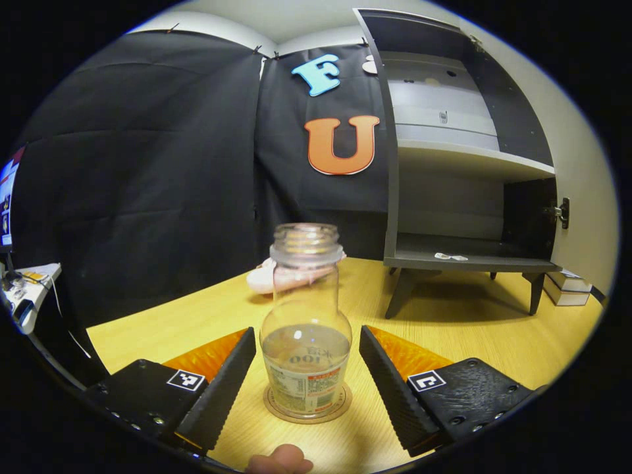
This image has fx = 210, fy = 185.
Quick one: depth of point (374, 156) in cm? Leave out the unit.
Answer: 68.8
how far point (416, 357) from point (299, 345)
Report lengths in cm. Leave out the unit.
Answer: 7.0
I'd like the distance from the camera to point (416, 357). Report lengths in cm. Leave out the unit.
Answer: 9.3
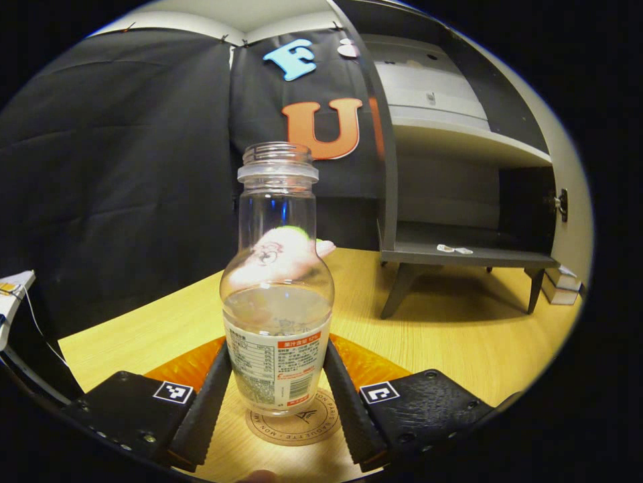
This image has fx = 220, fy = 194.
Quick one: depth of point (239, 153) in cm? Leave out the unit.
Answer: 77.3
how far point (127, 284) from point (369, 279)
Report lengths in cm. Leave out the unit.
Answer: 75.0
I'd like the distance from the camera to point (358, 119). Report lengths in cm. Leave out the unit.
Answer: 62.1
